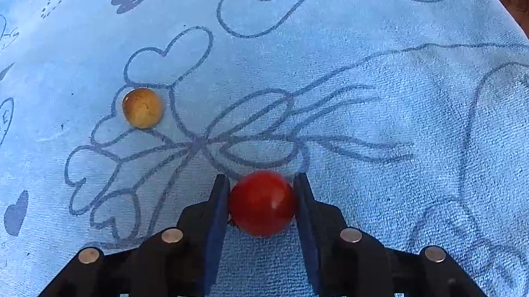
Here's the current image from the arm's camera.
**If the small red fruit at (262, 207) and the small yellow-brown fruit at (143, 107) were towed in a line straight toward the camera, would the small yellow-brown fruit at (143, 107) be in front?**
no

**With fake shallow focus locked on the nearest part of the scene, which of the small yellow-brown fruit at (143, 107) or the small red fruit at (262, 207) would look crisper?**
the small red fruit

**Which way should a wrist camera swing, left or right, to re-center its view from the small yellow-brown fruit at (143, 107) to the small red fruit at (262, 207)?**
right

**Compared with the small red fruit at (262, 207), does the small yellow-brown fruit at (143, 107) have more room between it and the photo's top edge?**
no

